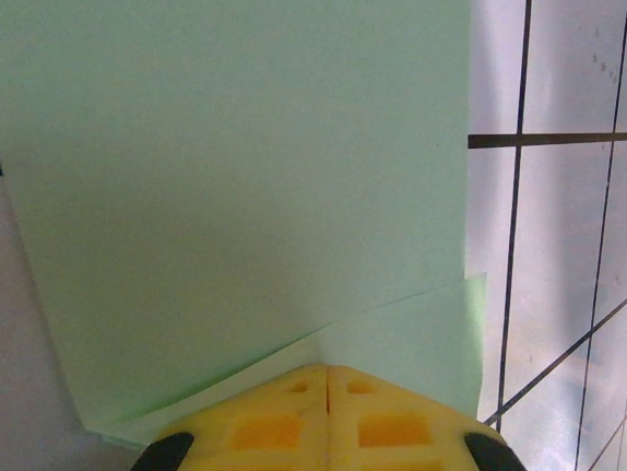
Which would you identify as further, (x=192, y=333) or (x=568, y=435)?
(x=568, y=435)

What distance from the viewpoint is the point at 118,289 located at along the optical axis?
6.4cm

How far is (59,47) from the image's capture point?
0.054m

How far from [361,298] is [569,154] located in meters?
0.124

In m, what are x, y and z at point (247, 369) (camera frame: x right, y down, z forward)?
(-0.012, 0.025, 0.082)

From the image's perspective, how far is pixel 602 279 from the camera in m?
0.226

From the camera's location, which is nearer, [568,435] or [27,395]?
[27,395]

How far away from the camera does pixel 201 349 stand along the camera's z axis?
2.94 inches

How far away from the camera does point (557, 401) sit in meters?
0.205

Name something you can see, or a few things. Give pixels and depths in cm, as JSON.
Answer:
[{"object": "sheet", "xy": [241, 162], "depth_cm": 7.4}]

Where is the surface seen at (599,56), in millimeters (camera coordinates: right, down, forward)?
(118, -74, 176)

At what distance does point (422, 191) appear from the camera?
0.109m

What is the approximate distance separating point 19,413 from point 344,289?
0.201ft

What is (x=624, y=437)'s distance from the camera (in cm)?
31.9

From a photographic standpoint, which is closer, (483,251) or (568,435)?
(483,251)

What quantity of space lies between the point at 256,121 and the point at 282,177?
0.011 meters

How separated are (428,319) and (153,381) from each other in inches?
3.02

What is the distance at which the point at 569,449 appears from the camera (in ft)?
0.757
